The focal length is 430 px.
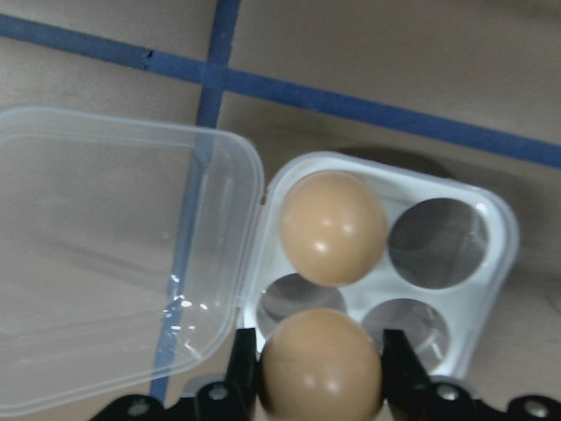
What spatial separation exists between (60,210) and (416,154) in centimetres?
18.7

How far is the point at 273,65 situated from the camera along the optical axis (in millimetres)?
211

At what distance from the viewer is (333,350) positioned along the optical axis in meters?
0.129

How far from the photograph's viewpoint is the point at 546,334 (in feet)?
0.772

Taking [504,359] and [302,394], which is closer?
[302,394]

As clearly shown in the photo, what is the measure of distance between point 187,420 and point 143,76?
170 mm

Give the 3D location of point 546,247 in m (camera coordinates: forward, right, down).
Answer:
(0.224, 0.139, 0.019)

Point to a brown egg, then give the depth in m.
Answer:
(321,369), 0.126 m

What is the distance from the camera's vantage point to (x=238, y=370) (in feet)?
0.403

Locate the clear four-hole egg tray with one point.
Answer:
(498, 234)

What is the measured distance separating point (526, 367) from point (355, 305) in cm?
11.7

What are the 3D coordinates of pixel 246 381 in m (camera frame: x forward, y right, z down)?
(0.119, -0.010, 0.047)

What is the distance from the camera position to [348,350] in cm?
13.0

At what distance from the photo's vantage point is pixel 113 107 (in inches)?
8.65

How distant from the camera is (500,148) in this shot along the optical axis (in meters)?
0.213

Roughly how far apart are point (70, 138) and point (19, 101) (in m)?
0.034

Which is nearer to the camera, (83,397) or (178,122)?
(178,122)

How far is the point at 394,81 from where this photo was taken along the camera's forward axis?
8.23 inches
